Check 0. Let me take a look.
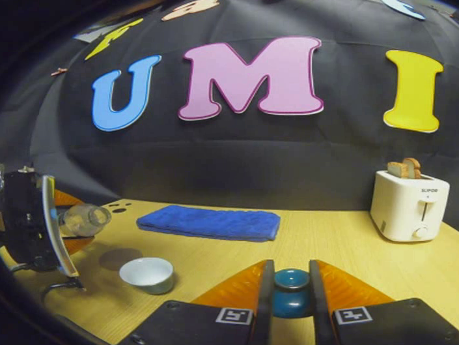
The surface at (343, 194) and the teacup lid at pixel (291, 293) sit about 51 cm from each other.
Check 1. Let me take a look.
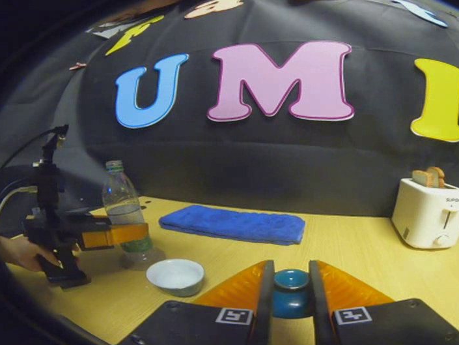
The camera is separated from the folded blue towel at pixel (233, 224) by 52 cm.
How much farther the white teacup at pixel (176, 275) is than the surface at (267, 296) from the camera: 21 cm.
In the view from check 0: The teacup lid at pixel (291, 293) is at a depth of 10 cm.
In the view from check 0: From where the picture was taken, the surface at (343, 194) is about 52 cm away.
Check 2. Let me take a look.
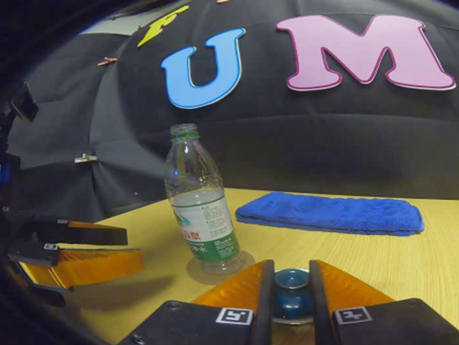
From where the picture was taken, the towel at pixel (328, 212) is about 39 cm away.
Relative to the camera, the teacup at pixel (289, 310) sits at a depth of 9 cm.
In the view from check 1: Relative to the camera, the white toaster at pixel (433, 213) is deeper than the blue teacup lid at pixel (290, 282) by 14 cm.
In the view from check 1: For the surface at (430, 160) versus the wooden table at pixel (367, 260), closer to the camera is the wooden table at pixel (367, 260).
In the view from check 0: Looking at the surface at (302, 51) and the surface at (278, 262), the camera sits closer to the surface at (278, 262).
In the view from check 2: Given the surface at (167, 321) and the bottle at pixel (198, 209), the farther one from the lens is the bottle at pixel (198, 209).
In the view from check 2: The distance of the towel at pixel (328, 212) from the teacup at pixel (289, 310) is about 34 cm.
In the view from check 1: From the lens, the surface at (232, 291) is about 10 cm away.
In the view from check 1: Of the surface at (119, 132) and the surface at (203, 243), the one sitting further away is the surface at (119, 132).
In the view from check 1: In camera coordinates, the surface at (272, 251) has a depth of 40 cm.
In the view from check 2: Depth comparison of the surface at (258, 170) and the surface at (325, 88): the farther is the surface at (258, 170).
